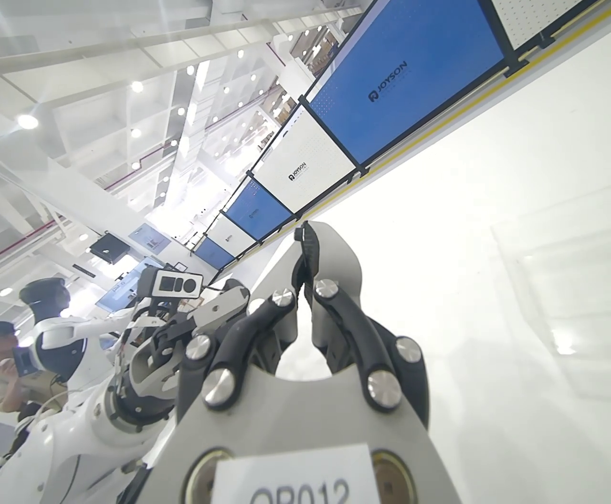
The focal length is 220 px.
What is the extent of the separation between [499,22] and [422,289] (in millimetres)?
1858

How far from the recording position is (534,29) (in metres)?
1.195

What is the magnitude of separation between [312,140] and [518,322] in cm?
226.1

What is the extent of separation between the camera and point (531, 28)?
1199 mm

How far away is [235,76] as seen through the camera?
4.945 m

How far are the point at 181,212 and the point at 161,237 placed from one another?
5.799 feet

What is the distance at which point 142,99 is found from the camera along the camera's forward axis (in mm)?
3489

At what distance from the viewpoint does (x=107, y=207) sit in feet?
10.425

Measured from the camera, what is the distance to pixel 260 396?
57mm

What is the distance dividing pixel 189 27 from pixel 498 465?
215.88 inches

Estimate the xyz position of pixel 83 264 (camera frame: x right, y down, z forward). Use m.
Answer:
(-4.006, 0.482, 3.576)

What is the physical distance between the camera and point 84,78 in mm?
2493

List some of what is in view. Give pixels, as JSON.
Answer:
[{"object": "clear plastic sheet", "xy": [549, 286]}]

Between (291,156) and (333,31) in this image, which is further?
(333,31)

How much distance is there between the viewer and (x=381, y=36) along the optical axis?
4.526 ft

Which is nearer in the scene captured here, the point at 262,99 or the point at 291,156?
the point at 291,156

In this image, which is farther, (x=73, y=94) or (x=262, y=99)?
(x=262, y=99)

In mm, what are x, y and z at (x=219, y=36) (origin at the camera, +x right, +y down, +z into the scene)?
(-1779, -3504, 3720)
